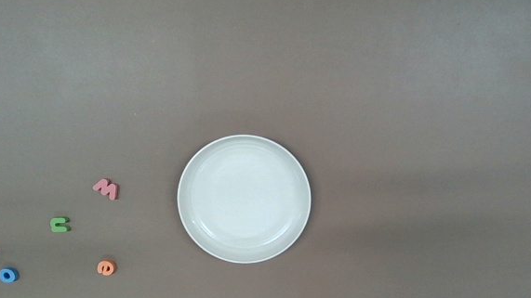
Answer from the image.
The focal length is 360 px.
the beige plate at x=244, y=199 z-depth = 55.5 cm
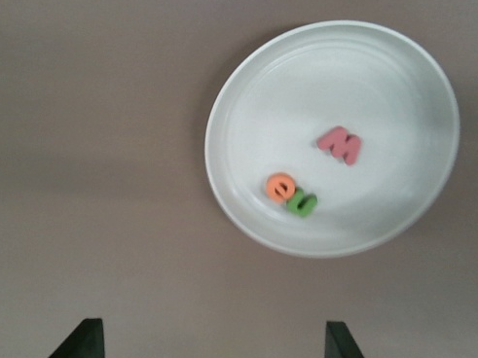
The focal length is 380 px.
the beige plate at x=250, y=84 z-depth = 28.9 cm
